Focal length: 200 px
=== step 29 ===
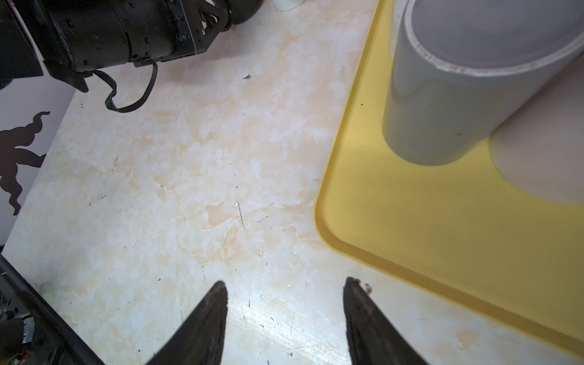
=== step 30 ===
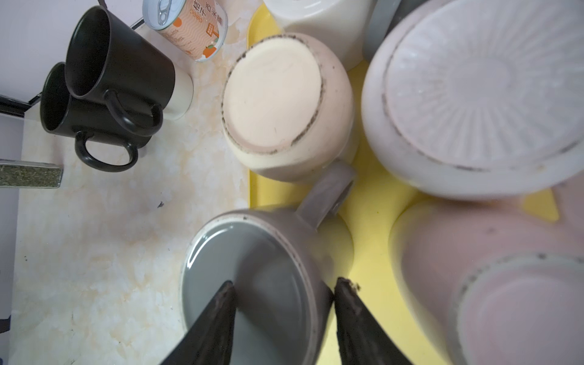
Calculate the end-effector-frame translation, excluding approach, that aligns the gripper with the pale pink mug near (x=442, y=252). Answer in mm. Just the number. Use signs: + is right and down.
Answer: [+67, -22]
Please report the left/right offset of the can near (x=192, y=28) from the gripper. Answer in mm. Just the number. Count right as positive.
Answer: -100
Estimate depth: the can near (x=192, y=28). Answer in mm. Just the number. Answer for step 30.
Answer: 234
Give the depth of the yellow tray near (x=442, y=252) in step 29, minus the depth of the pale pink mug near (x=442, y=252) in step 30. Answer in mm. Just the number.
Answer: 84
